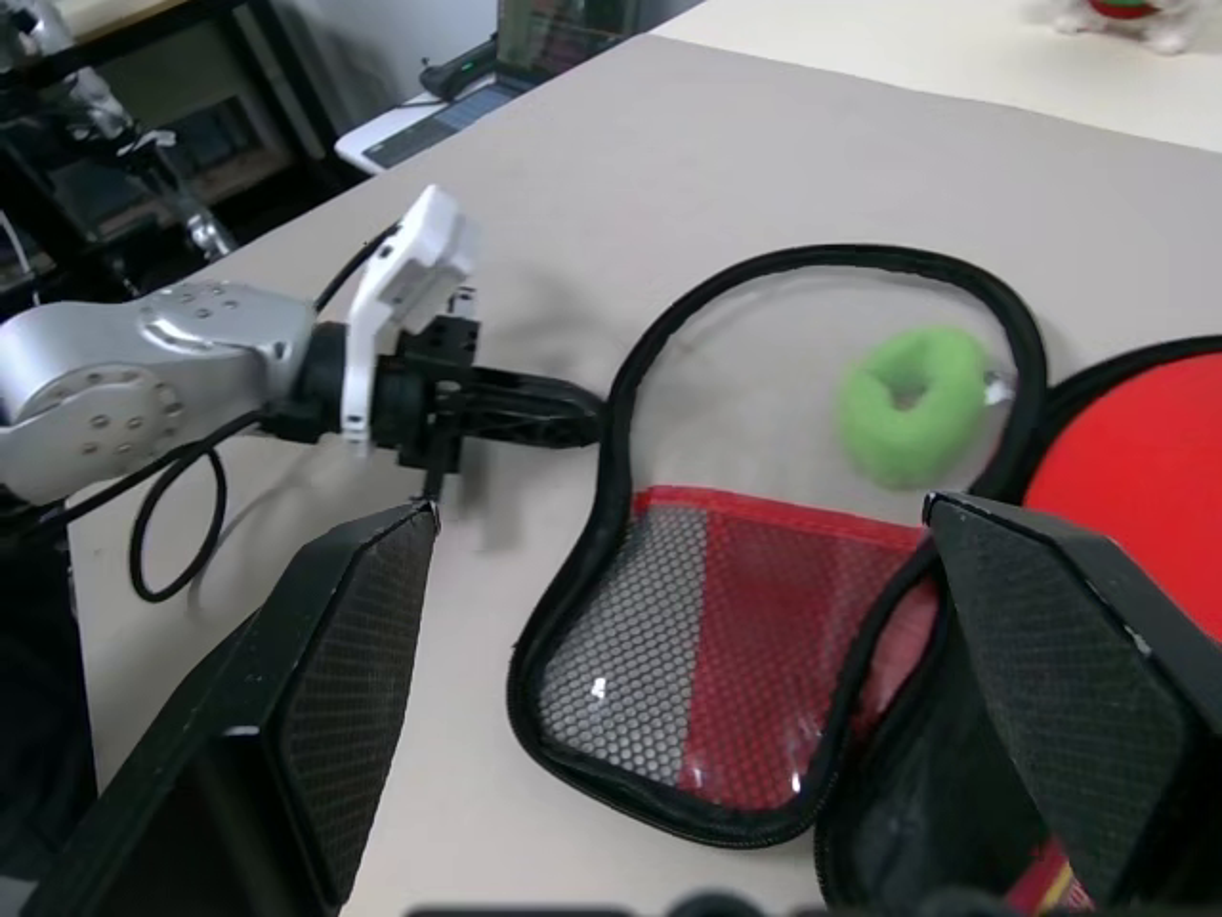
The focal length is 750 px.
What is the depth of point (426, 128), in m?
1.11
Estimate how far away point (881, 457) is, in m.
0.30
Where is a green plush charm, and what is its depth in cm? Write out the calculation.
Position in the image: (913, 396)
Opposite edges: (855, 464), (977, 343)
Size in pixels = sqrt((977 - 855)^2 + (464 - 343)^2) = 172 px
Physical size: about 7.2 cm
Depth = focal length * physical size / size in pixels = 750 * 7.2 / 172 = 31.4 cm
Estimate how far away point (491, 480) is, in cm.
37.7
